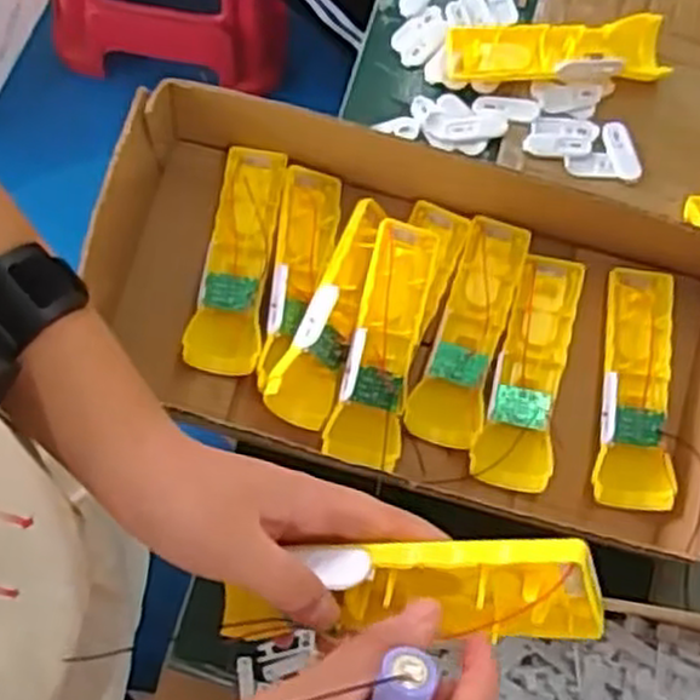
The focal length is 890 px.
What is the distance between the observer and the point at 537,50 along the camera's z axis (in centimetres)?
70.5

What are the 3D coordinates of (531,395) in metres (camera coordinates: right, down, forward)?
(0.118, 0.031, 0.619)

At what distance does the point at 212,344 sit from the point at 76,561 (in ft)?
0.92

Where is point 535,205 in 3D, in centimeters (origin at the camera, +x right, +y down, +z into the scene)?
(12.3, -9.8, 62.8)

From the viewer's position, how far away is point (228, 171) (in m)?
0.64

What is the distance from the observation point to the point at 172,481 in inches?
13.46

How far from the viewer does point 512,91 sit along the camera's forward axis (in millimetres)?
703

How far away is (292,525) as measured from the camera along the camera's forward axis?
1.153 ft

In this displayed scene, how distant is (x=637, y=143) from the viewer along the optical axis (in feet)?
2.35

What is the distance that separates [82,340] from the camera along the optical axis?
36.5 cm

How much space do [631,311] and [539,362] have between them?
0.238 feet

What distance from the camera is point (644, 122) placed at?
726 millimetres

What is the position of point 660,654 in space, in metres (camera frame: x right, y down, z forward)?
(0.170, 0.170, 0.521)

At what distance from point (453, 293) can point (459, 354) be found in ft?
0.16

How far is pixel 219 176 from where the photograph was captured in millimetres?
652
